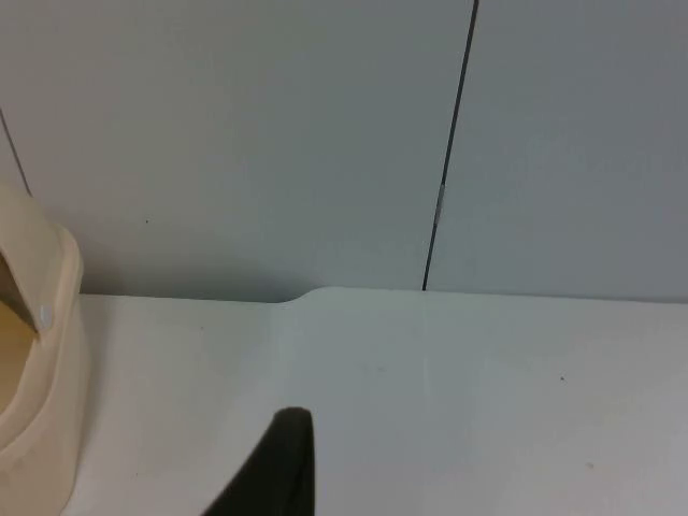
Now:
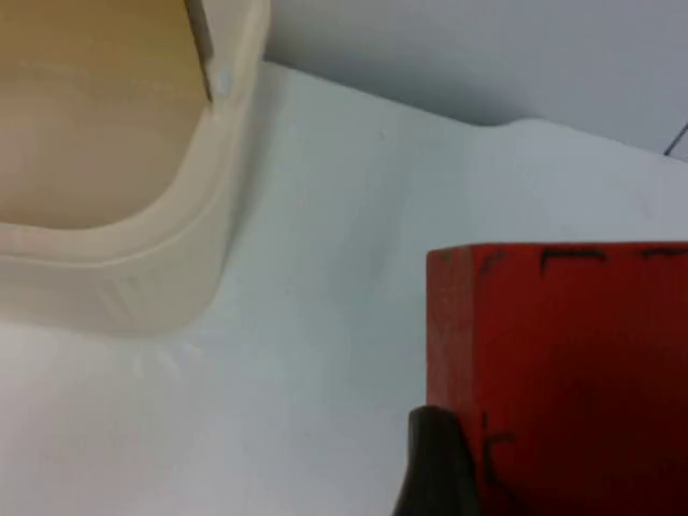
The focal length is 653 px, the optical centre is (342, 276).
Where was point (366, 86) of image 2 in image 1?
[184, 294]
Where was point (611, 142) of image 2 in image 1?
[379, 291]
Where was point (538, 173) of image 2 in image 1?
[329, 327]
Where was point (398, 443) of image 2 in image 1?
out of view
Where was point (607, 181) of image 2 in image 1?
[383, 320]
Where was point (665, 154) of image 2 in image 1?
[423, 287]
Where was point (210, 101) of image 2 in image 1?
[36, 333]
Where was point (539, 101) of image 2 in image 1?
[317, 274]
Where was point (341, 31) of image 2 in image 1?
[151, 258]
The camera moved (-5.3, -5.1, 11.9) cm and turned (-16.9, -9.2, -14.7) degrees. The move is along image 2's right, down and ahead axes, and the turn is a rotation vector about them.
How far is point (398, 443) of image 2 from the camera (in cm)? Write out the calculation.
Match in image 1: out of view, so can't triangulate
Estimated depth ≈ 42.5 cm
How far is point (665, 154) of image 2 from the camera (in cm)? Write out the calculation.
Match in image 1: (423, 287)
Lens distortion: small
With the camera's turn undone = (423, 287) rotated by (16.9, 9.2, 14.7) degrees = (557, 125)
Shift in x = 557 - 665 = -108 px
Pixels from centre = 557 - 342 = 215 px
Depth = (focal length · move right - pixels from centre · move ahead) / shift = (653 · (-5.3) - 215 · 11.9) / (-108) = (-3460.9 - 2558.5) / (-108) = -6019.4 / (-108) = 55.7 cm
